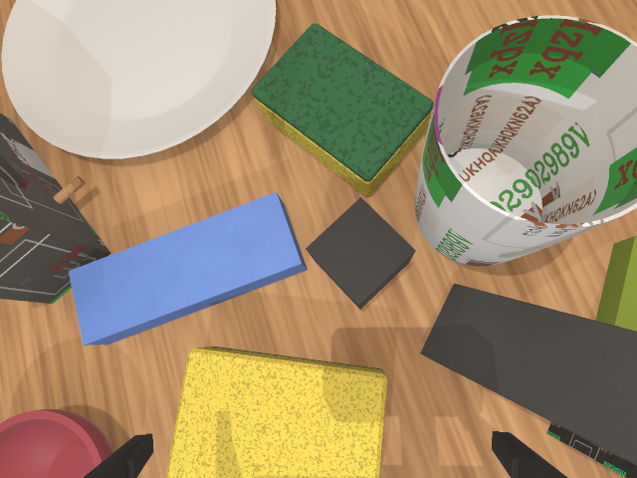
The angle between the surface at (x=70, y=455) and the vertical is 90°.
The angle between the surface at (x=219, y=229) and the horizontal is 0°.
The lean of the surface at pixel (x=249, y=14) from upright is 72°.
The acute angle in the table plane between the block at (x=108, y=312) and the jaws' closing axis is 19°.
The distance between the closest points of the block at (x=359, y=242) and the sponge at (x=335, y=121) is 1.3 centimeters.
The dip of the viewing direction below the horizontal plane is 76°.
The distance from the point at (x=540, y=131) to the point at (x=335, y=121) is 10.7 centimeters.
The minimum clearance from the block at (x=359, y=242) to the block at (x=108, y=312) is 0.6 centimeters.
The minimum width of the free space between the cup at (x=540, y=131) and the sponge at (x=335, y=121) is 1.4 centimeters.
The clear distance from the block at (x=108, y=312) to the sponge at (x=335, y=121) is 3.5 centimeters.
